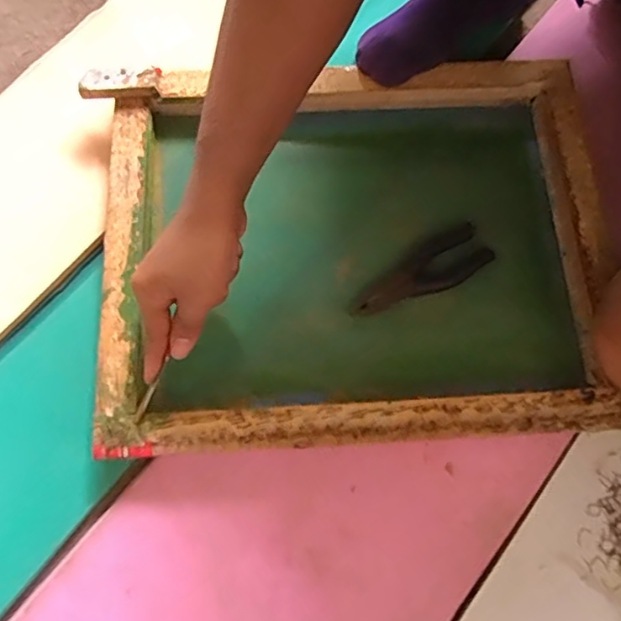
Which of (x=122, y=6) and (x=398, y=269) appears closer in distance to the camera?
(x=398, y=269)

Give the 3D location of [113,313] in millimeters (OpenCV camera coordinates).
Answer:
(-175, 2, 496)

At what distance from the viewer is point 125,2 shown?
0.615 meters

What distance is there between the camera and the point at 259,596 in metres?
0.485

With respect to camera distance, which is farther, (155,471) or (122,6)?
(122,6)

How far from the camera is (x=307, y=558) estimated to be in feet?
1.610

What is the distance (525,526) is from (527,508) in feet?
0.046

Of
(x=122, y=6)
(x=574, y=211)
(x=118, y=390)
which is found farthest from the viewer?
(x=122, y=6)

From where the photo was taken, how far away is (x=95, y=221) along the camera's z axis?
77.2 cm

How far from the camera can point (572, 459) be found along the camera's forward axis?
51.5cm

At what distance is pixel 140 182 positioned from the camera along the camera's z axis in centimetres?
52.3

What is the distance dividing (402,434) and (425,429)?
20 mm

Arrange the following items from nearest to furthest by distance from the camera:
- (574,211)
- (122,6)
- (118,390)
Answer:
1. (118,390)
2. (574,211)
3. (122,6)

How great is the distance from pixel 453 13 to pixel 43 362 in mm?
525

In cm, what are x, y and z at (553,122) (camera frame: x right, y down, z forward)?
(24.5, -19.1, 55.7)

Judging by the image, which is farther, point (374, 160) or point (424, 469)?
point (374, 160)

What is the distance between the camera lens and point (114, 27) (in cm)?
62.2

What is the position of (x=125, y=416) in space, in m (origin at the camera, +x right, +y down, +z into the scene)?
(-0.155, 0.087, 0.478)

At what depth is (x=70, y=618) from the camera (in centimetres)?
46.8

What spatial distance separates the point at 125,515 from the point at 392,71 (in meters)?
0.493

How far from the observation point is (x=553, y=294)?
53.8 centimetres

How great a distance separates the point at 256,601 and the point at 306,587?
42 mm

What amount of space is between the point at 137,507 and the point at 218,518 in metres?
0.069
